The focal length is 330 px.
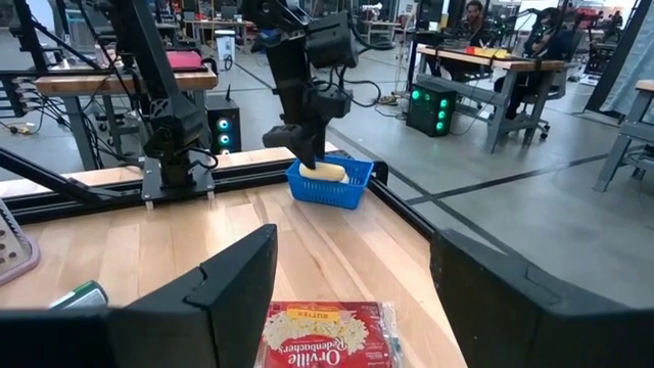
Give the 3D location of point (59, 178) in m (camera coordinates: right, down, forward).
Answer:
(-0.439, -0.006, 0.542)

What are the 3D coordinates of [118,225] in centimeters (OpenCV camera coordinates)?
(-34.9, 7.3, 55.4)

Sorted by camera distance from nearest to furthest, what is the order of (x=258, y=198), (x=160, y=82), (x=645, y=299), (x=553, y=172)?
(x=160, y=82)
(x=258, y=198)
(x=645, y=299)
(x=553, y=172)

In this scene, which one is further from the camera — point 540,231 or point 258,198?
point 540,231

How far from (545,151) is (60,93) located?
3.883 m

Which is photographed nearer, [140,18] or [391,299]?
[391,299]

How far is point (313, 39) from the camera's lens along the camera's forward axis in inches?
18.34

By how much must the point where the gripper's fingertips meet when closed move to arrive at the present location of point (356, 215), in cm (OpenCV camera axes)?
(4.6, 4.2, 50.4)

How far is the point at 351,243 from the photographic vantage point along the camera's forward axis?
0.534 meters

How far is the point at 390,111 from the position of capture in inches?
168.89

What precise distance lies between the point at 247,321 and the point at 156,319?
0.123 ft

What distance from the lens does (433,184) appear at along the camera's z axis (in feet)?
8.449

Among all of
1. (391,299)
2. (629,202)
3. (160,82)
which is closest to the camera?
(391,299)

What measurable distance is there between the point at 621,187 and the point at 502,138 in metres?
1.156

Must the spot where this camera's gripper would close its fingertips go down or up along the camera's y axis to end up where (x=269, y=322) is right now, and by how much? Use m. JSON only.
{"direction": "down", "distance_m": 0.141}

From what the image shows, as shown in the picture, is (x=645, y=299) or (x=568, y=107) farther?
(x=568, y=107)

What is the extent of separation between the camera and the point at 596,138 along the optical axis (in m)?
3.732

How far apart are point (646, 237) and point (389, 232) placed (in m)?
2.441

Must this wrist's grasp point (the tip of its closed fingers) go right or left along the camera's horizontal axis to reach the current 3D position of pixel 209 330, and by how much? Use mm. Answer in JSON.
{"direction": "left", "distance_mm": 31}

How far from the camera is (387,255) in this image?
51.4cm

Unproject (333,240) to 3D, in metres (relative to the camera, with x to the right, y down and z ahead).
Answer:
(0.013, 0.095, 0.541)

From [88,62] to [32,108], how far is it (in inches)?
13.53

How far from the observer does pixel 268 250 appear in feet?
0.297

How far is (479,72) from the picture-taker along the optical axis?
3.421 m

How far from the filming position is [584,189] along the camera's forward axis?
2.608 m

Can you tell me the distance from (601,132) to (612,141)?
336mm

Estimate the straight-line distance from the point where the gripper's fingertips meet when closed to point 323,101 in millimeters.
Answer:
416
